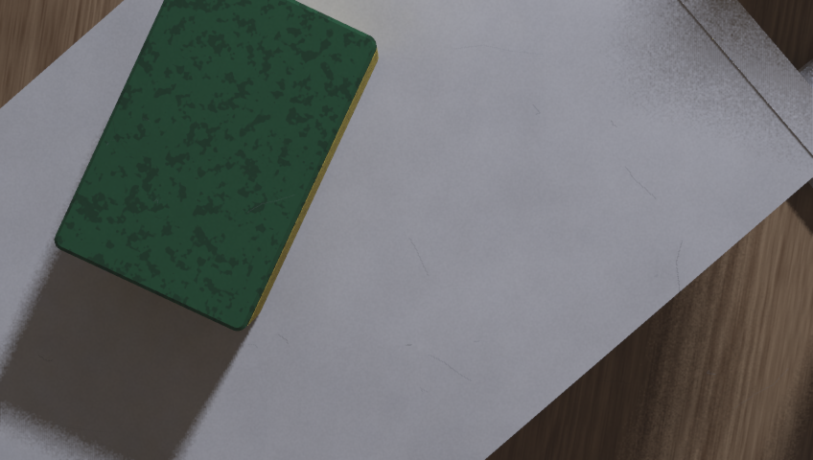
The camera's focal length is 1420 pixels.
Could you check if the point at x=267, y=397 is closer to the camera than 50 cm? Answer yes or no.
yes

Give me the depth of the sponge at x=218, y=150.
37.6 cm

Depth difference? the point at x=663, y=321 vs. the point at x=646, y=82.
19.3 cm

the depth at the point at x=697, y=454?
61.0 cm

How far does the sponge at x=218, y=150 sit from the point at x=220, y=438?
9.3 cm

